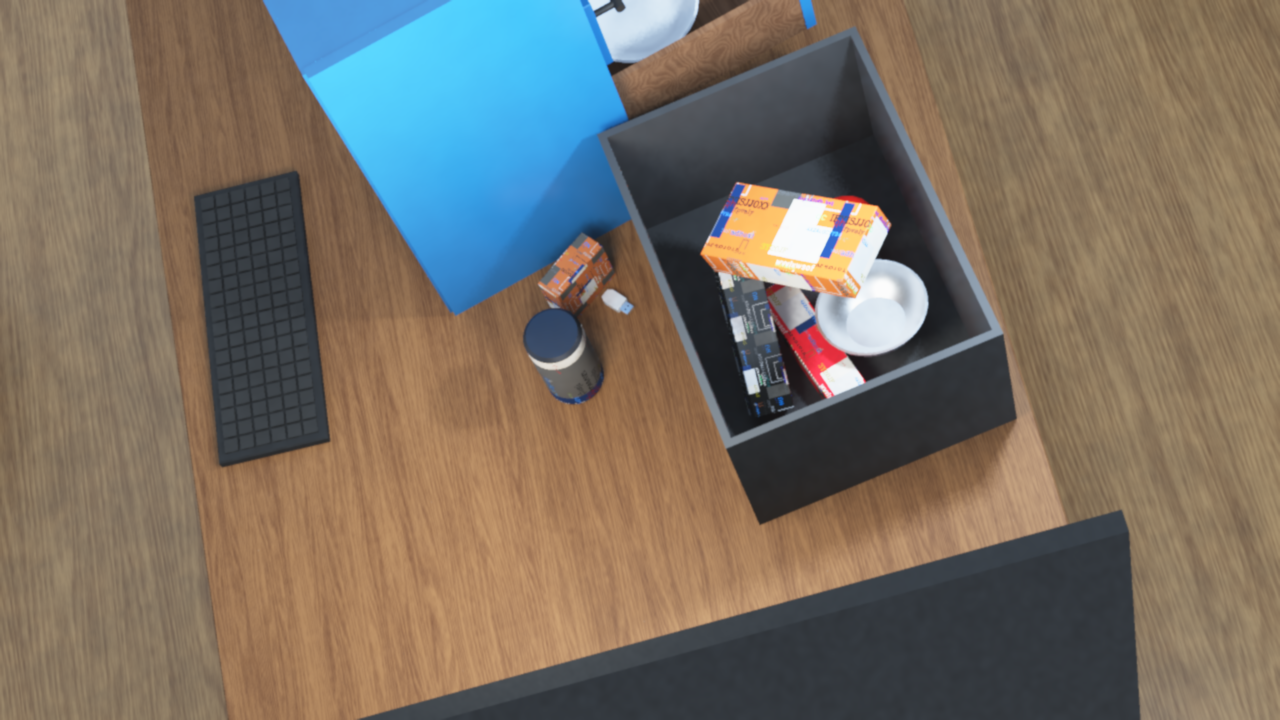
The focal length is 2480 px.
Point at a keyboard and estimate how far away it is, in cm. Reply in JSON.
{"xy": [260, 320], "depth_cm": 288.6}
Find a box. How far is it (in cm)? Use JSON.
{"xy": [796, 239], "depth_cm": 258.1}
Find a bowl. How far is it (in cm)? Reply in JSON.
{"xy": [875, 312], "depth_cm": 272.0}
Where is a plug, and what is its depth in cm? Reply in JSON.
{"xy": [617, 302], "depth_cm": 281.1}
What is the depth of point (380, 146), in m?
2.52
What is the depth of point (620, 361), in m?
2.79
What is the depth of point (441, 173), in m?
2.61
